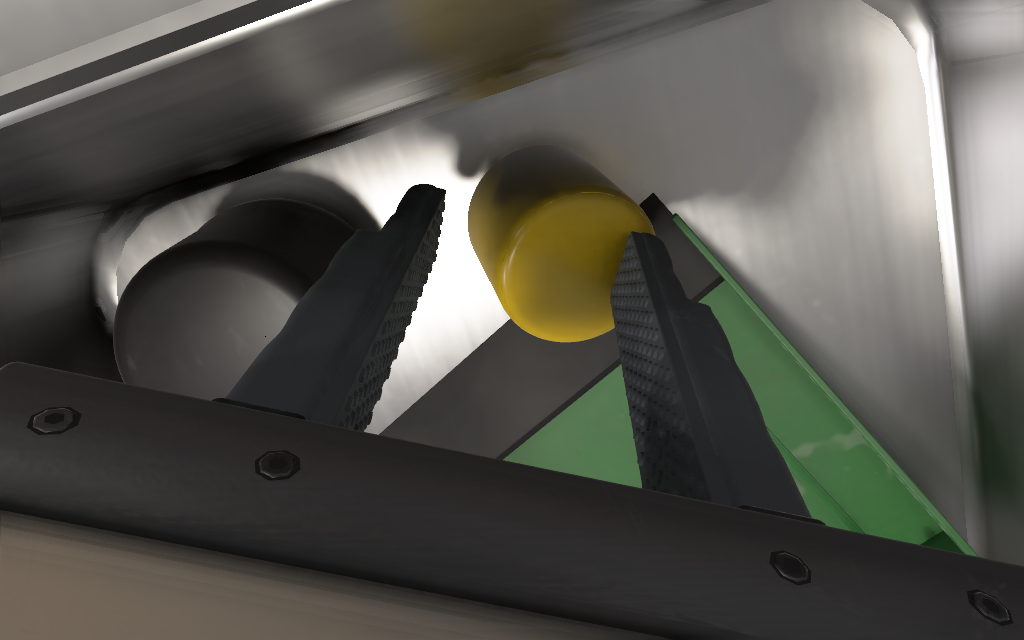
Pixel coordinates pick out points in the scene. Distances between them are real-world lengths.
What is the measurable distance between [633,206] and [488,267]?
0.166 feet

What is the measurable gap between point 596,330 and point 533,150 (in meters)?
0.069

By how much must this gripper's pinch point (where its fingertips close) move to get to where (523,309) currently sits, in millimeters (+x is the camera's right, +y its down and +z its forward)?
(-2, 20, 4)

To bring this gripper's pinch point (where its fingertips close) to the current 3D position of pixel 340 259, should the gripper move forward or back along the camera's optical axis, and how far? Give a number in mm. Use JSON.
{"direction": "back", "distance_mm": 65}

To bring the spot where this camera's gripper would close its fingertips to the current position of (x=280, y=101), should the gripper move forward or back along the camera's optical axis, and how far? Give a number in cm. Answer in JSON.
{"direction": "back", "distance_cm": 6.3}

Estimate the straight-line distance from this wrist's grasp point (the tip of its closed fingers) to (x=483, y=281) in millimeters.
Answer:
68

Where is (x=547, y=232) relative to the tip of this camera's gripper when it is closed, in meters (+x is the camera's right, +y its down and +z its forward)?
(0.005, -0.003, -0.007)

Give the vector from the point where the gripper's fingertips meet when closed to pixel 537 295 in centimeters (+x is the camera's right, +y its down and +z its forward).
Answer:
(0.2, 1.6, 0.3)

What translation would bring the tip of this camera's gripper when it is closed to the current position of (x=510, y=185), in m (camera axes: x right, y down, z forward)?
(-0.006, -0.021, 0.011)

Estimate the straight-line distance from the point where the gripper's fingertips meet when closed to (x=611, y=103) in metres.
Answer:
0.077

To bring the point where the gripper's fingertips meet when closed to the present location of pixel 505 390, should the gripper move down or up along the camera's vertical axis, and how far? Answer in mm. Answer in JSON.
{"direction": "down", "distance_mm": 54}

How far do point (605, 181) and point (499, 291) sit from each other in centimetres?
4.9

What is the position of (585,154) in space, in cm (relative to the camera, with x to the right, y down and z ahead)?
(2.8, -6.4, 25.3)

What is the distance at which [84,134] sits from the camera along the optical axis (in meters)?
0.111

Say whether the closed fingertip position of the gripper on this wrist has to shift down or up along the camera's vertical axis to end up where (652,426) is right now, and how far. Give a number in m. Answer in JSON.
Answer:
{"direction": "down", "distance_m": 0.046}

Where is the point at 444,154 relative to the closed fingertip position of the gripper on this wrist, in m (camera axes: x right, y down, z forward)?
(-0.032, -0.041, 0.048)

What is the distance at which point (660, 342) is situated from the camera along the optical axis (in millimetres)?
144

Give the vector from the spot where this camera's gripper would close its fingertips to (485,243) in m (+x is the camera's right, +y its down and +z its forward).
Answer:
(-0.015, -0.002, 0.012)

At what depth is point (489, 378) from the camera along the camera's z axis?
0.285 m

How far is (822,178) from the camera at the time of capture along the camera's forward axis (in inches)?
10.01
